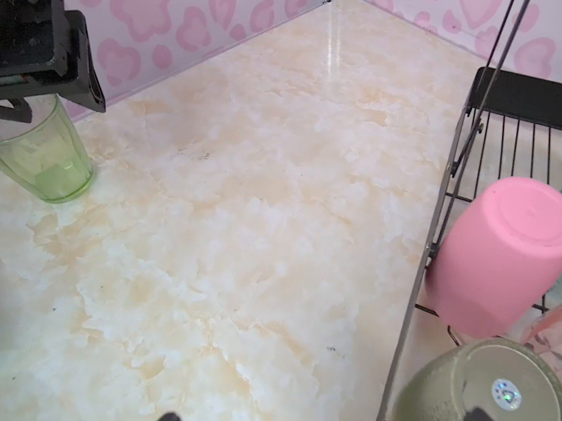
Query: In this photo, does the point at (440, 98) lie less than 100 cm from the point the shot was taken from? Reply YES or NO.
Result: YES
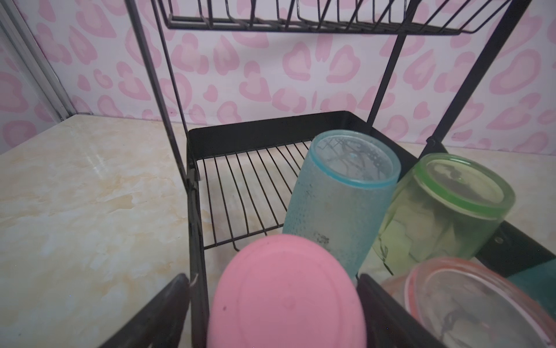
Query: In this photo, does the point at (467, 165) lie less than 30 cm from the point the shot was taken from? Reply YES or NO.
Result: YES
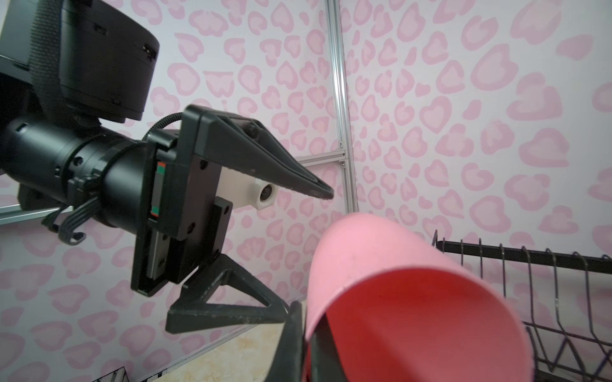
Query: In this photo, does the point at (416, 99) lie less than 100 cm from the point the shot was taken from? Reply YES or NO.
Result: YES
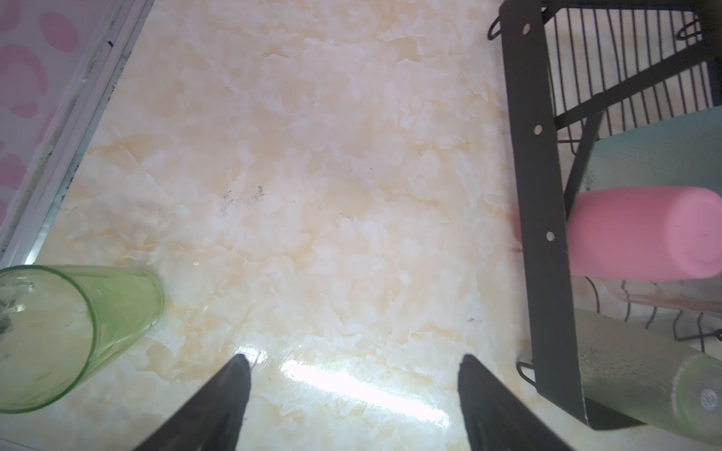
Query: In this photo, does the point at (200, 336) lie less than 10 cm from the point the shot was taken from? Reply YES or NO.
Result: NO
